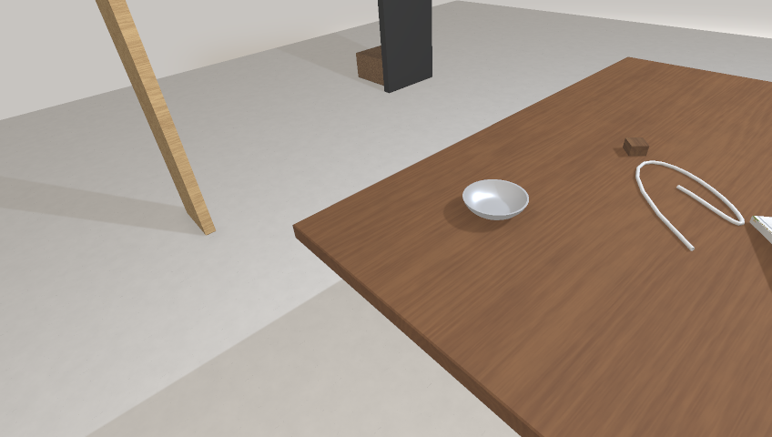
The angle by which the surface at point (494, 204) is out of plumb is 90 deg.
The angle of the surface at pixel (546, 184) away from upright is 90 deg.
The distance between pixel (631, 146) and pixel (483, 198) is 31.4 cm.
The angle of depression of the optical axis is 37 deg.
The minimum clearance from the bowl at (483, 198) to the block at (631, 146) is 26.3 cm.
